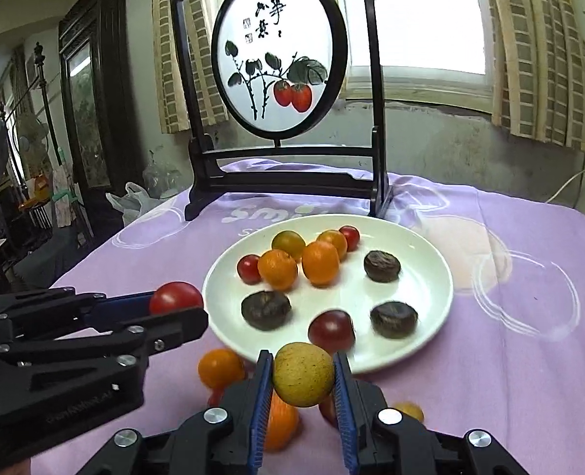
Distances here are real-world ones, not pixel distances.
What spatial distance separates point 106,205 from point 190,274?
150.2cm

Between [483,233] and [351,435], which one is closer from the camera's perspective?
[351,435]

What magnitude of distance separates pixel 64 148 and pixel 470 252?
84.13 inches

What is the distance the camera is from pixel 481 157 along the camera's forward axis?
2.856 ft

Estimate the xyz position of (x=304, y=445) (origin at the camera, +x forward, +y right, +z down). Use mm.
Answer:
(176, 8, 147)

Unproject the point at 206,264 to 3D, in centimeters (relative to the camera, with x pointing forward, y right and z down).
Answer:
(39.7, -11.7, 3.5)

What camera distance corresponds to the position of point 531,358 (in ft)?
0.628

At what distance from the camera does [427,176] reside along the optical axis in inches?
39.52

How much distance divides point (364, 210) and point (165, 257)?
32.1 cm

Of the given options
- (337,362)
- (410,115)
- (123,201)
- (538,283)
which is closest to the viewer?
(337,362)

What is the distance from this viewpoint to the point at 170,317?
0.440 feet

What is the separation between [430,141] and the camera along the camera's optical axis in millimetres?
938

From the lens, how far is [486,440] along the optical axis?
0.052 metres

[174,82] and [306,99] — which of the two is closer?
[306,99]

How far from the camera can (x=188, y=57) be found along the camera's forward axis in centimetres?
47.2

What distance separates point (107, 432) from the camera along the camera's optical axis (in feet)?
0.617

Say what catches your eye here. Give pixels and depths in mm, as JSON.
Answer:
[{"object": "yellowish fruit", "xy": [303, 374], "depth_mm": 99}, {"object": "white plate", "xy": [438, 293], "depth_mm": 266}]

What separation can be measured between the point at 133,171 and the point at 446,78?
1546 millimetres
